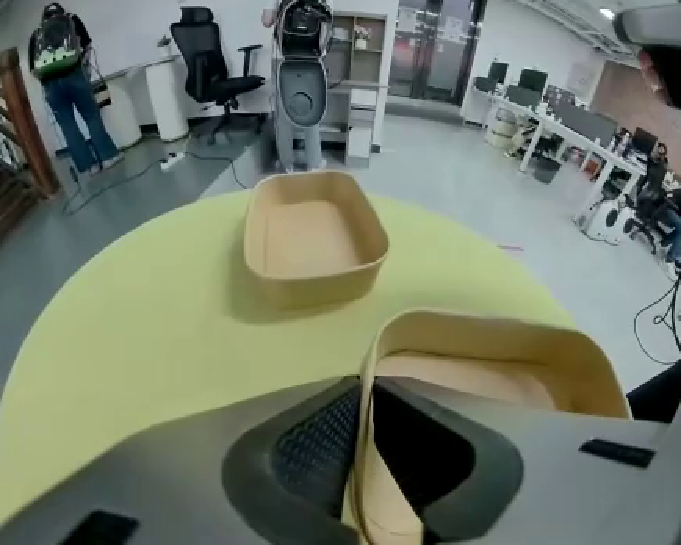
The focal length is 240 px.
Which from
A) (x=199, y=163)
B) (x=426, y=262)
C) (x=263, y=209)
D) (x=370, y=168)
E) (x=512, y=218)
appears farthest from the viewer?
(x=370, y=168)

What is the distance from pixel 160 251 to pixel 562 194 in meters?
3.49

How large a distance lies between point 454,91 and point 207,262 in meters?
5.26

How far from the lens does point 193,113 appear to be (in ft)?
6.36

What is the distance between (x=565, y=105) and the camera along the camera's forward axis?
1481 mm

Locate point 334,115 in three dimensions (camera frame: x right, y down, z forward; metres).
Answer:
(-0.084, -1.392, 1.848)

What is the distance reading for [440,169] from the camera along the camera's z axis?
2.07 metres

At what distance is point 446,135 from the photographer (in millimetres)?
2921

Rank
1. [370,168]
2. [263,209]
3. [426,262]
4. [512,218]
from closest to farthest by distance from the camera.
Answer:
[426,262] < [263,209] < [512,218] < [370,168]

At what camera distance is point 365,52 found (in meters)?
1.49

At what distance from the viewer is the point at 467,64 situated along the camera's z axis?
3058 millimetres

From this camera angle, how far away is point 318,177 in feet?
0.93

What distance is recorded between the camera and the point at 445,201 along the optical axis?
168.4cm

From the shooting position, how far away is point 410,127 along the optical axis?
3.00m

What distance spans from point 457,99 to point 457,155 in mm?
2485

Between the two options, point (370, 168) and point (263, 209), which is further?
point (370, 168)

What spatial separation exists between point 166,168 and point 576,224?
343.0 centimetres

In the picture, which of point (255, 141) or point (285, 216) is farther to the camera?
point (255, 141)

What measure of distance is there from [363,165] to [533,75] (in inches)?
101.78

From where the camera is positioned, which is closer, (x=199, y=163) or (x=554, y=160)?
(x=199, y=163)

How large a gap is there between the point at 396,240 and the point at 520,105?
140.32 inches

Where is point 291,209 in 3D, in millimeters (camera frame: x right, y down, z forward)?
(-62, -79, 290)

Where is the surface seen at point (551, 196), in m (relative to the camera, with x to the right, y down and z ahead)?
(2.362, -0.849, 1.959)
